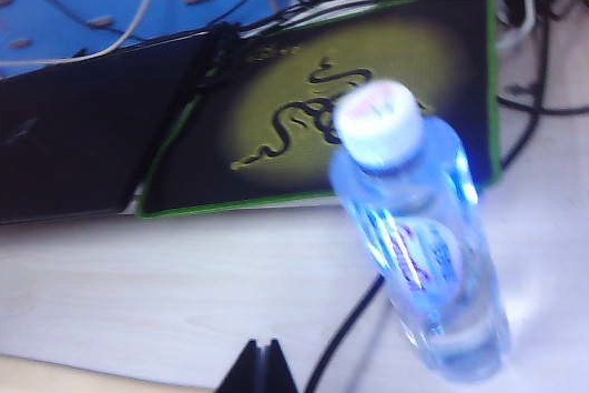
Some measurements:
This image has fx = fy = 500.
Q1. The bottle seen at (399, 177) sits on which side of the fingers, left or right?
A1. right

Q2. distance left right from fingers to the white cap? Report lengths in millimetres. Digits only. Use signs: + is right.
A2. 32

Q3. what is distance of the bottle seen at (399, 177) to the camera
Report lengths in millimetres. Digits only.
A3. 199

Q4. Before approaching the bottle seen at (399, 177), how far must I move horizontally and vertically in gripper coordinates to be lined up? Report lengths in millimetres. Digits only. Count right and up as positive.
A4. (43, -33)

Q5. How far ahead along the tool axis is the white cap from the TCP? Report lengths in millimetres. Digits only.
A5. 104

